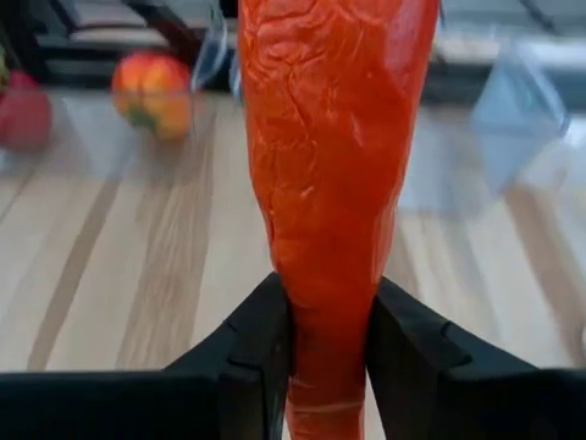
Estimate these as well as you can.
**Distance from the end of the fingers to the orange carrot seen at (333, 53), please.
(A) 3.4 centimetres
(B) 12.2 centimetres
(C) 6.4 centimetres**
C

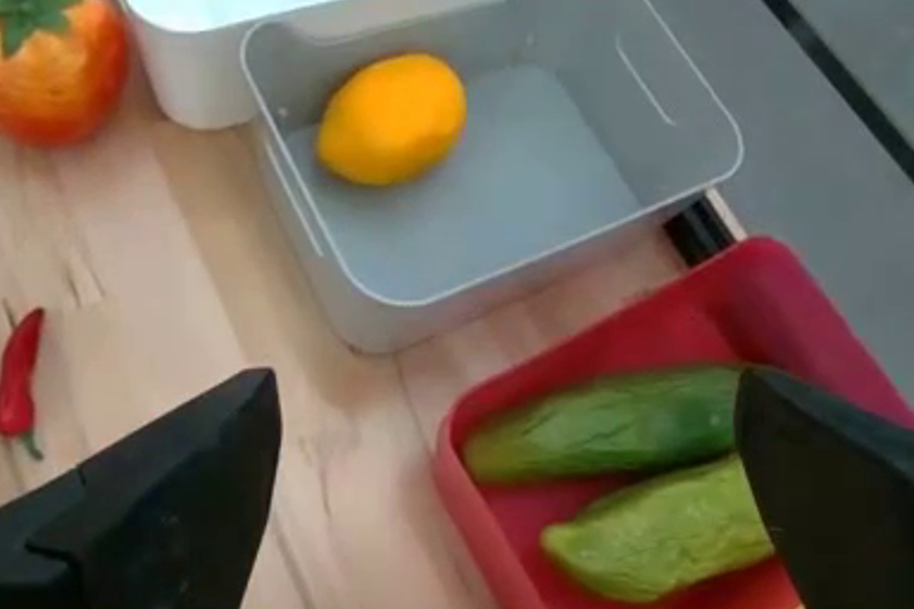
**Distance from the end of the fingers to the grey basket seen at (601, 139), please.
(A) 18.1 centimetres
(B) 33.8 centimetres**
B

